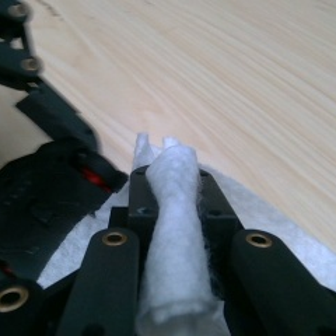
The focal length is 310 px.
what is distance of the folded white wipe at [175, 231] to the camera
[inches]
2.9 inches
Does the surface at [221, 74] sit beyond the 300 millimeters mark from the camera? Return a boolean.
False
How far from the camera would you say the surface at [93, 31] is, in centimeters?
24.3 centimeters
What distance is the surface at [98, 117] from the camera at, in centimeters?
18.9 centimeters
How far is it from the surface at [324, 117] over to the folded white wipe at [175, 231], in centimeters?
18.7 centimeters
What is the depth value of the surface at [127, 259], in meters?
0.061 meters
